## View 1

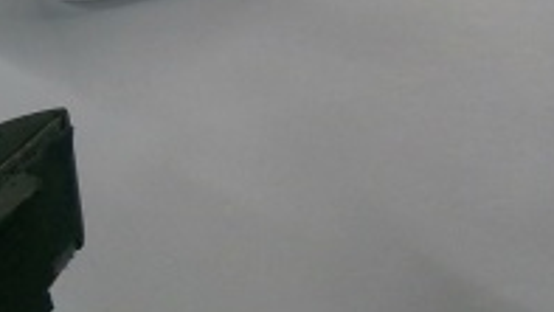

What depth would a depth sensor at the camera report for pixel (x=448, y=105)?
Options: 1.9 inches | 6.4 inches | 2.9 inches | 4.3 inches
6.4 inches
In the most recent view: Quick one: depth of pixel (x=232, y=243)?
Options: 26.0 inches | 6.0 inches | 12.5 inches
6.0 inches
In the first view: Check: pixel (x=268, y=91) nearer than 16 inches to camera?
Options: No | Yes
Yes
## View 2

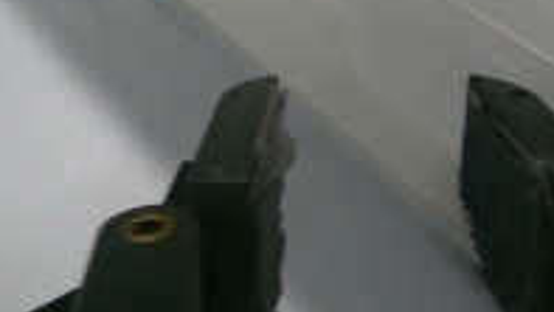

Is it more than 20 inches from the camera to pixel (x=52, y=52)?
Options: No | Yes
No
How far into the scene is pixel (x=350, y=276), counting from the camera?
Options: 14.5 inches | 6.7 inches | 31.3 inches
6.7 inches
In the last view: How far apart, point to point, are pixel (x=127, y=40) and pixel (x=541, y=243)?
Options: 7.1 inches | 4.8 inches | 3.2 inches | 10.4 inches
7.1 inches
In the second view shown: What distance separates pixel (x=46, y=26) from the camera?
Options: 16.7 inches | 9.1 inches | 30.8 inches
9.1 inches
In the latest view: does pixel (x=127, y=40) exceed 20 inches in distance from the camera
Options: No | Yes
No
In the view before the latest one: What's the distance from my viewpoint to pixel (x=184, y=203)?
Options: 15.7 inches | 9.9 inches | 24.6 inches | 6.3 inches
6.3 inches
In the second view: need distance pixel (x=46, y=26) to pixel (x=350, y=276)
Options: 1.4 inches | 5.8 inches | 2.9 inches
5.8 inches
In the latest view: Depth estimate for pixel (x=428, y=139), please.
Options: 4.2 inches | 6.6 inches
6.6 inches
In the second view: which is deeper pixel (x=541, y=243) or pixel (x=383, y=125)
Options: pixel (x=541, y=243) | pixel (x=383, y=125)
pixel (x=383, y=125)
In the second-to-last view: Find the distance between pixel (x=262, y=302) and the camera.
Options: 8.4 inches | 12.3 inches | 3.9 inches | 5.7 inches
5.7 inches
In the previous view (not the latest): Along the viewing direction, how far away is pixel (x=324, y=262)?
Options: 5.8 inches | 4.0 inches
5.8 inches
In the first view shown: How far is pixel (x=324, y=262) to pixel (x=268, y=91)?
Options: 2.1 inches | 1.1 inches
2.1 inches
